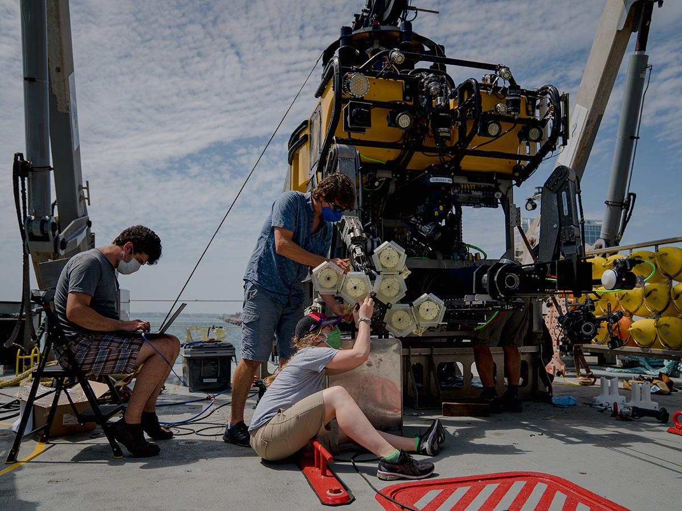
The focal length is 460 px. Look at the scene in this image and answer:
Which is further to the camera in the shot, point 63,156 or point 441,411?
point 63,156

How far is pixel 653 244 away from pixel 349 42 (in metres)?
5.20

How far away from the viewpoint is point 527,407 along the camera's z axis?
4.94 meters

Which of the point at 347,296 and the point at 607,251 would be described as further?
the point at 607,251

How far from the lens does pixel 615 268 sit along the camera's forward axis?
11.2ft

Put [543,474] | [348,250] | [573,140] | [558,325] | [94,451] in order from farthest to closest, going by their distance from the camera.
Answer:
1. [573,140]
2. [558,325]
3. [348,250]
4. [94,451]
5. [543,474]

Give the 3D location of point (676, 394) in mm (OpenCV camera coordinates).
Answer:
(4076, 1695, 5625)

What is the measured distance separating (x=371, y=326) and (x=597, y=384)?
4468 millimetres

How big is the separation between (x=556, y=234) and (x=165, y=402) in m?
4.48

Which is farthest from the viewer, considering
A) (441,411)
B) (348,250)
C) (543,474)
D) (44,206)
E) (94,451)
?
(44,206)

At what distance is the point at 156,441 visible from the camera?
3580 mm

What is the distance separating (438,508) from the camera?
225cm

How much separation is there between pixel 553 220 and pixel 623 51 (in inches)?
293

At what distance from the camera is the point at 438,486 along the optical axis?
2.53m

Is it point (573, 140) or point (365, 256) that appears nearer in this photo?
point (365, 256)

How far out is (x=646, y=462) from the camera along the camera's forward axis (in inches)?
117

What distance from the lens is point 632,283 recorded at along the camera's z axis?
3.37 m

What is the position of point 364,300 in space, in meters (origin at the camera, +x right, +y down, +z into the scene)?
(0.17, 0.33, 3.36)

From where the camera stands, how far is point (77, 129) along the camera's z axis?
7.00 metres

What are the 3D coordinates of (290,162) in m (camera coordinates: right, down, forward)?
(-0.84, -1.53, 7.64)

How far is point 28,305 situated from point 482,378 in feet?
17.3

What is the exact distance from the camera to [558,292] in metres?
3.52

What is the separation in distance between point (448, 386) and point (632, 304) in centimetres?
320
